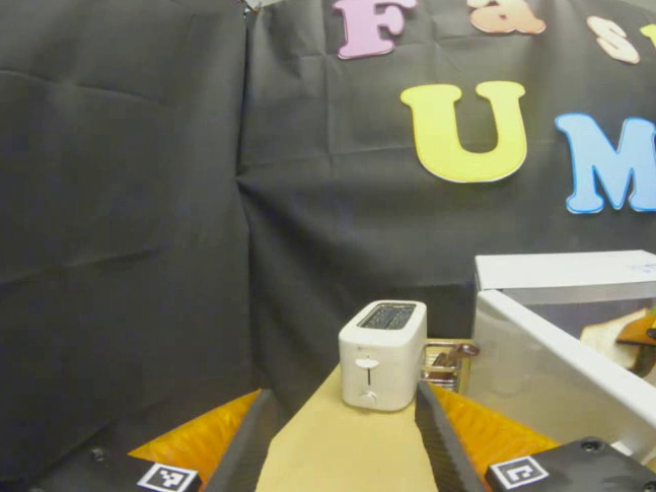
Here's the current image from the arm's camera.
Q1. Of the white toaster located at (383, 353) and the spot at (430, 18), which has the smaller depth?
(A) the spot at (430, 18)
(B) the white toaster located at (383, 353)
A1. B

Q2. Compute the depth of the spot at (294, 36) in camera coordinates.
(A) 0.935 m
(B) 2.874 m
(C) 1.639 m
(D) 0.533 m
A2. A

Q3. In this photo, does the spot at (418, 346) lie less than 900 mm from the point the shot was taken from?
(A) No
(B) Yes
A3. B

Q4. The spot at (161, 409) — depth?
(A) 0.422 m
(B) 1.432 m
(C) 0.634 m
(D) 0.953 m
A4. C

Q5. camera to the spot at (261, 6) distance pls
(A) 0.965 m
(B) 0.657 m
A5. A

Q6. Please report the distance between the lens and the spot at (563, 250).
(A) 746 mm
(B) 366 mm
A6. A

